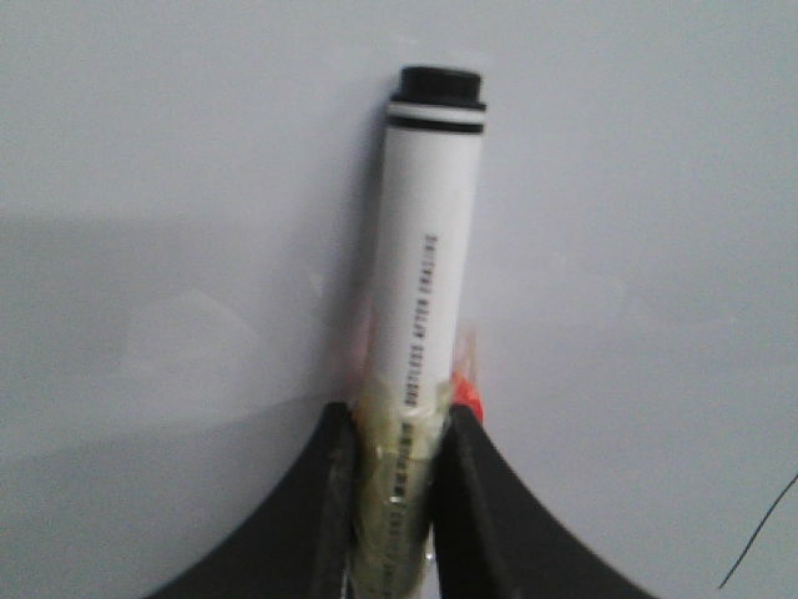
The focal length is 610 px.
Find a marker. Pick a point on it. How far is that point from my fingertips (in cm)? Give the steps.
Where the fingertips would meet: at (397, 449), depth ≈ 11.6 cm
Marker: at (437, 111), depth ≈ 9.0 cm
Ahead = object depth − fingertip depth = 9.0 − 11.6 = -2.6 cm
Right of the fingertips ≈ 0.6 cm
Down from the fingertips ≈ -5.7 cm
Straight-line distance = √(ahead² + right² + down²) = √((-2.6)² + 0.6² + (-5.7)²) = 6.3 cm
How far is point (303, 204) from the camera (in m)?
0.107
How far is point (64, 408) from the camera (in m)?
0.116
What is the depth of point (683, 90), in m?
0.116
